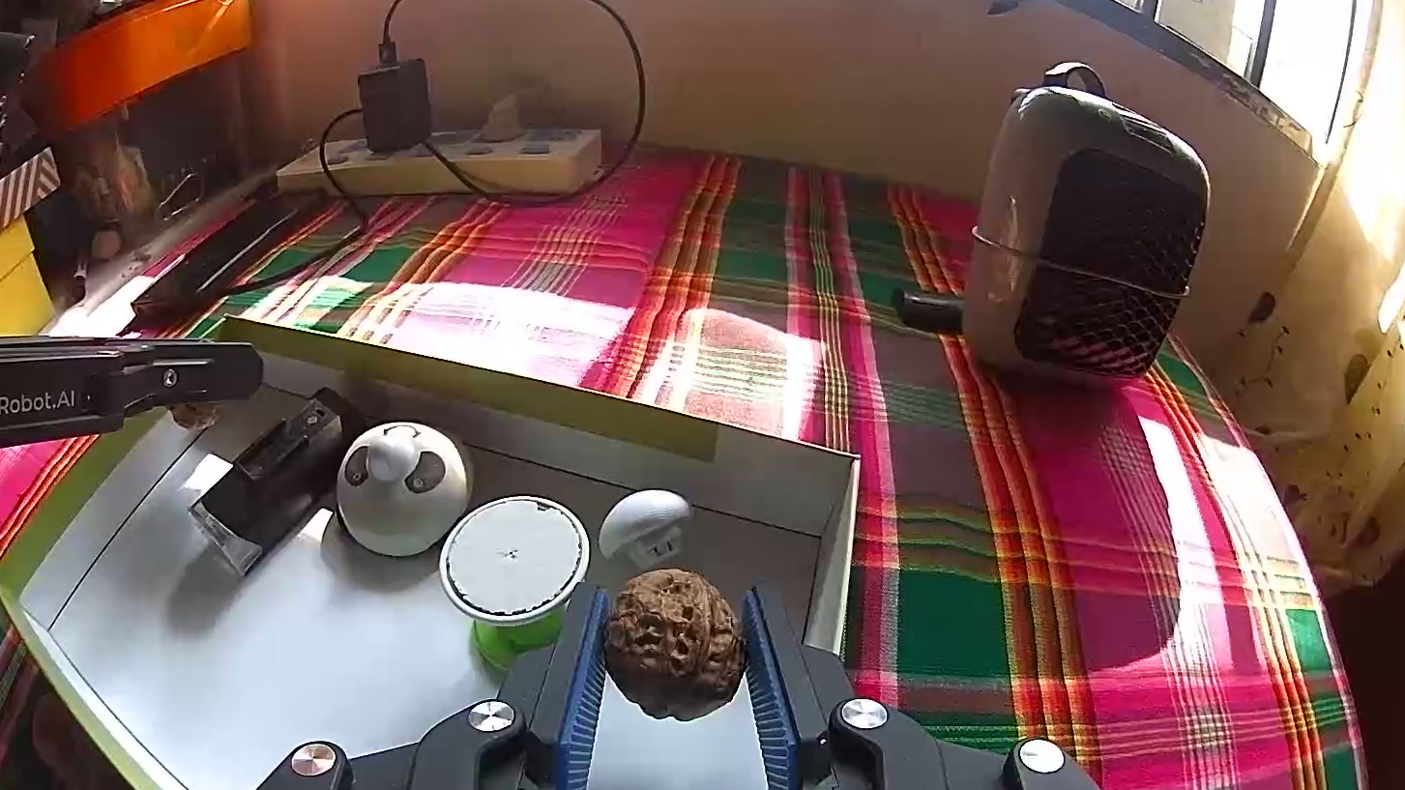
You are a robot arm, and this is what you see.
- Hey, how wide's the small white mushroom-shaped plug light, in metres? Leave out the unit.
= 0.019
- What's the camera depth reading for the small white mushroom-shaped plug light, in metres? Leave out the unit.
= 0.146
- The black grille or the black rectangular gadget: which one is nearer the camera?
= black rectangular gadget
